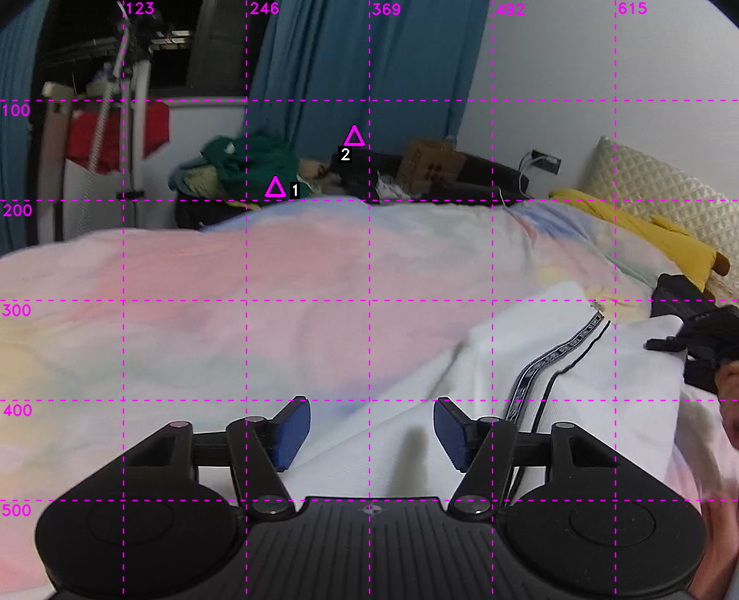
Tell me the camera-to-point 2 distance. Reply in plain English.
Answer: It's roughly 5.4 feet from the lens.
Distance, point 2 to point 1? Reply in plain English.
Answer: Best guess: 2.6 feet.
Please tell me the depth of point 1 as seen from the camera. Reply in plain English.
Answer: That's 3.6 feet.
